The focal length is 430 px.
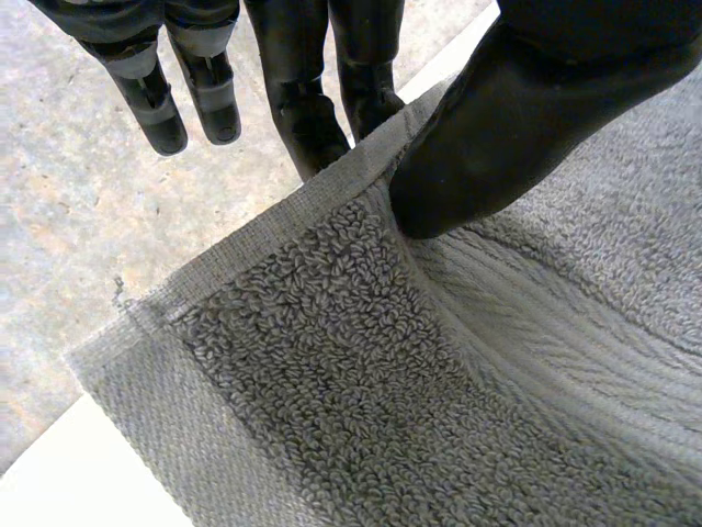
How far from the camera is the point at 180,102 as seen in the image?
1.714 ft

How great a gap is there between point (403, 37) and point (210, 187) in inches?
14.82

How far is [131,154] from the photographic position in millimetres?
505

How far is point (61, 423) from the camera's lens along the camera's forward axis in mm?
479

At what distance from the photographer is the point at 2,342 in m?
0.470

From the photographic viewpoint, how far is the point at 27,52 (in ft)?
1.466

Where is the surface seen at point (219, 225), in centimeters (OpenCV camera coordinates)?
(-17.4, -5.5, 56.6)

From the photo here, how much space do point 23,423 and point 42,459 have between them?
93 mm

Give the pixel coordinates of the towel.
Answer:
(362,362)

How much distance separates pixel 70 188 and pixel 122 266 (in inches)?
4.05

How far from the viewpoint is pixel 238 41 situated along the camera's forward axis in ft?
1.788

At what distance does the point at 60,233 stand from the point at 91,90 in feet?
0.538

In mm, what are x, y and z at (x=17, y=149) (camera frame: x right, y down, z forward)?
(-356, -125, 453)

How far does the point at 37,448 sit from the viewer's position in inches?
18.41

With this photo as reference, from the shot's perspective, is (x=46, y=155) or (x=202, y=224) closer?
(x=46, y=155)

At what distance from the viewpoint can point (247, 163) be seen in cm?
57.2

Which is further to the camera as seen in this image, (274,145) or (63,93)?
(274,145)
